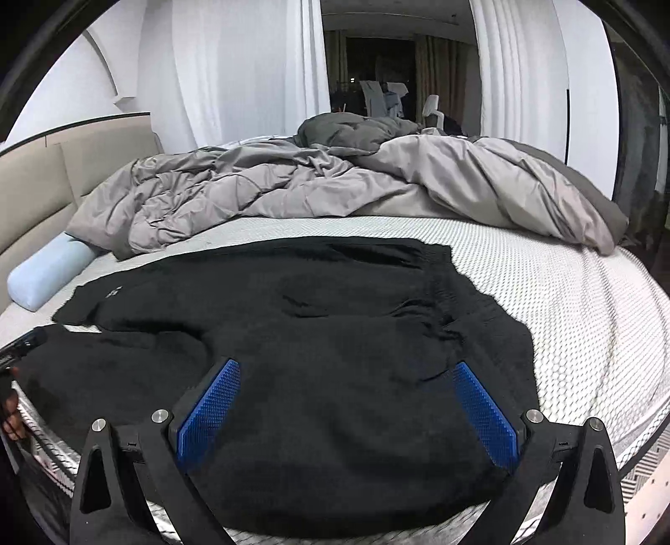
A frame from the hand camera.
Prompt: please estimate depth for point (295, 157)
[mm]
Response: 752 mm

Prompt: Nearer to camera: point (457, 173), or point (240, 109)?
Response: point (457, 173)

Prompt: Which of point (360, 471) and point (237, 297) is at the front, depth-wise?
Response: point (360, 471)

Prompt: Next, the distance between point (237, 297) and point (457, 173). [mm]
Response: 545 mm

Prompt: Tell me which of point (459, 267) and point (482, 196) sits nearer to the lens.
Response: point (459, 267)

